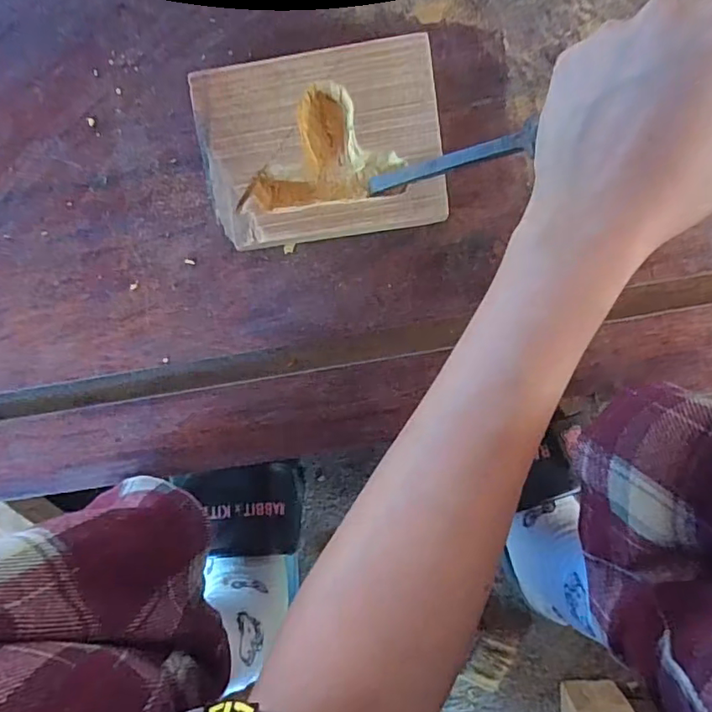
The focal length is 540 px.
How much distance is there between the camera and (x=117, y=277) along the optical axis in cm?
35.5

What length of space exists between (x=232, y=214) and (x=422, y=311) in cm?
13.2

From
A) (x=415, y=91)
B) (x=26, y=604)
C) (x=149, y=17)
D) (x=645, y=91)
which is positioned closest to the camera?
(x=645, y=91)

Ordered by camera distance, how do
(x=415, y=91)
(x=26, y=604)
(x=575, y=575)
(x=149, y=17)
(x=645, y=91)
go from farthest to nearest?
(x=575, y=575)
(x=149, y=17)
(x=415, y=91)
(x=26, y=604)
(x=645, y=91)

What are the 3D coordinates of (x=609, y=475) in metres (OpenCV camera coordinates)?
(0.139, 0.066, 0.297)

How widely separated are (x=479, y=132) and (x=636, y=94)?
0.146 meters

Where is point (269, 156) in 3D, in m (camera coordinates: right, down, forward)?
(-0.051, -0.119, 0.322)

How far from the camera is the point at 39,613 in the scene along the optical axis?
0.225 meters

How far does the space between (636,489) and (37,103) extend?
16.96 inches

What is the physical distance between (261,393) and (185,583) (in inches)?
4.93

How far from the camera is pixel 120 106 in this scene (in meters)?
0.348

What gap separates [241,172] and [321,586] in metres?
0.235

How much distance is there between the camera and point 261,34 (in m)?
0.342

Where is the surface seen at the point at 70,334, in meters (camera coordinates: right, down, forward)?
(-0.190, -0.014, 0.358)

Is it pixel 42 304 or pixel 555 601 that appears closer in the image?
pixel 42 304

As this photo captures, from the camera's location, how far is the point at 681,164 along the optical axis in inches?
7.64

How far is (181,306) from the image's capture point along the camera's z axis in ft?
1.163

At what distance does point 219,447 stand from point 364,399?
102 mm

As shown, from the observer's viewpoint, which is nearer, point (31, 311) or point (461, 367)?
point (461, 367)

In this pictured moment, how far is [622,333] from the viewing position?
0.336 meters

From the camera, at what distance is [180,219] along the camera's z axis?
351 mm

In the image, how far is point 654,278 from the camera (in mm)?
331
